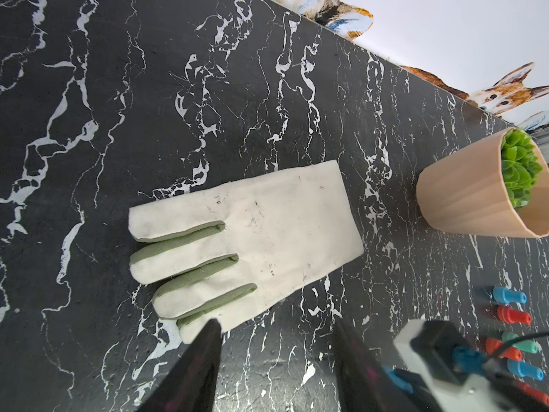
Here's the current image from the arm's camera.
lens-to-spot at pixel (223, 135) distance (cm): 26.9
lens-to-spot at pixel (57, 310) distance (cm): 19.2
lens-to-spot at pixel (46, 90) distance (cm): 21.1
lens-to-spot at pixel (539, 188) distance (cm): 31.8
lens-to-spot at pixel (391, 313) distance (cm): 32.4
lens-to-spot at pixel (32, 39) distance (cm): 21.3
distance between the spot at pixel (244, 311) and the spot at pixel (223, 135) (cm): 18.3
